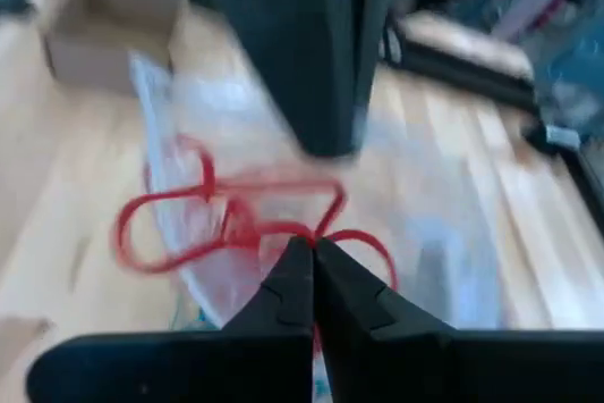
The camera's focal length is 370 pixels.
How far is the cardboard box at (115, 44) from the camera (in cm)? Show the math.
Real size: about 12.3 cm
Edges: (44, 44), (167, 44)
Apparent size = 167 - 44 = 123 px
Depth = focal length * real size / apparent size = 370 * 12.3 / 123 = 37.0 cm
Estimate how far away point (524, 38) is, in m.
2.68
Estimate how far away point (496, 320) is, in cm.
35.0
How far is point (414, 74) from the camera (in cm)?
52.5
